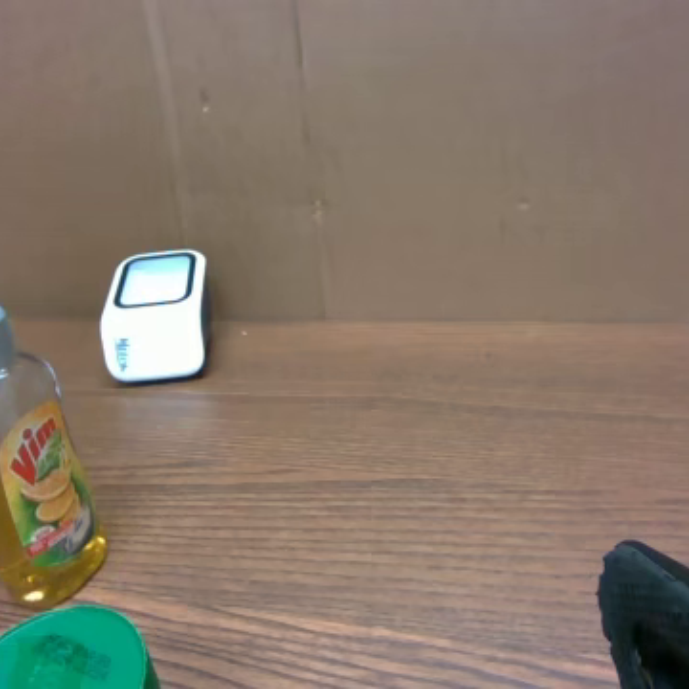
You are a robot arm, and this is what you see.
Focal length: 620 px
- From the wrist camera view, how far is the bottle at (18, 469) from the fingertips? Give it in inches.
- Distance is 10.0 inches.
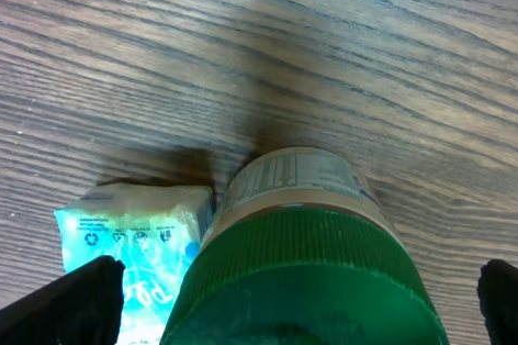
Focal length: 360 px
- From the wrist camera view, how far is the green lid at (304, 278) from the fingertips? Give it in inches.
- Distance is 0.8 inches.
